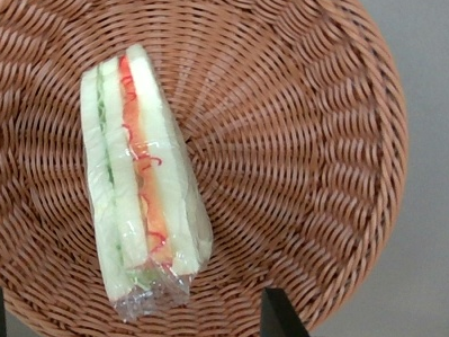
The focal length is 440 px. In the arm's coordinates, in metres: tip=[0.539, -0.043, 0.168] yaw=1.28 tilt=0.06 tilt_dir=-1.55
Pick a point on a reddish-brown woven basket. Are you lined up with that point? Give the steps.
Reddish-brown woven basket: pixel (274, 64)
Where the gripper would land: (147, 250)
Gap right in the image ≈ 0.076 m
Gap up in the image ≈ 0.085 m
Image right, in the arm's axes = (cos(yaw), sin(yaw)) = (cos(1.28), sin(1.28)) = (0.287, 0.958)
Image up, in the arm's axes = (-sin(yaw), cos(yaw)) = (-0.958, 0.287)
Move = gap right * image right + gap up * image up = 0.076 * (0.287, 0.958) + 0.085 * (-0.958, 0.287) = (-0.060, 0.097) m
New position = tip + move = (0.539, -0.043) + (-0.060, 0.097) = (0.479, 0.054) m
Length of the move = sqrt((-0.060)^2 + 0.097^2) = 0.114 m
Lined up (within 0.02 m)? 0.114 >= 0.02, so no
